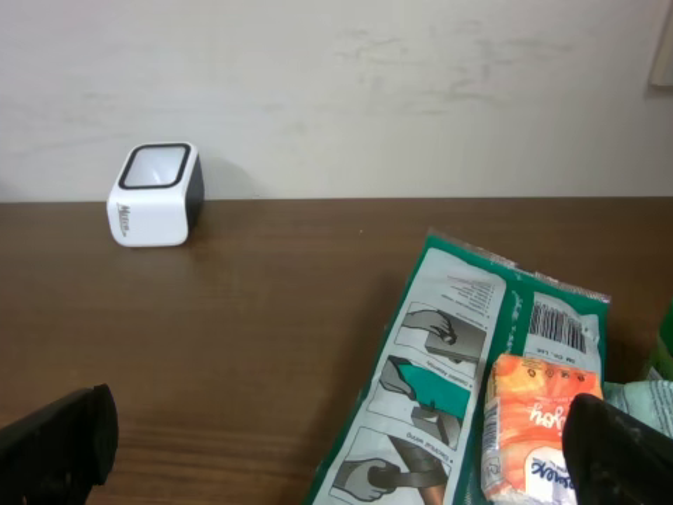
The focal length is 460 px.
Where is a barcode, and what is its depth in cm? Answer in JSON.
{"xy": [554, 324], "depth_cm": 30.2}
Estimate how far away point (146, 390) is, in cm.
33.2
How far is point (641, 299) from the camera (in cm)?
40.5
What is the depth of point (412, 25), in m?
0.520
